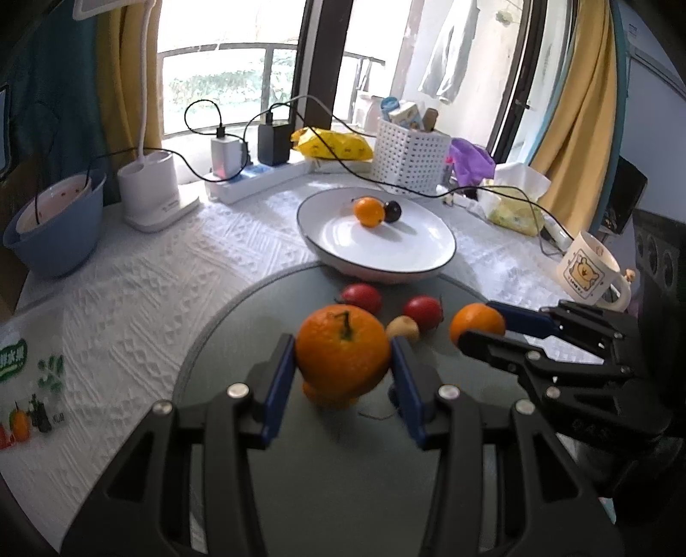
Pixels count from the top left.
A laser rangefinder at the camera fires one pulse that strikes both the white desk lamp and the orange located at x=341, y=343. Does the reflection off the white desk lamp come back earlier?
No
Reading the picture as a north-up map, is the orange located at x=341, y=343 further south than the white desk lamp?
Yes
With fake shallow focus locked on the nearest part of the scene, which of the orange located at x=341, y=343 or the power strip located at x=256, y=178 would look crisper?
The orange
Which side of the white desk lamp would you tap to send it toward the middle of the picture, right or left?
Left
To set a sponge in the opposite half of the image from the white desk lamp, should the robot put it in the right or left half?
Right
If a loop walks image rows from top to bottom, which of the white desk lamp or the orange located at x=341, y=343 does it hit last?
The orange
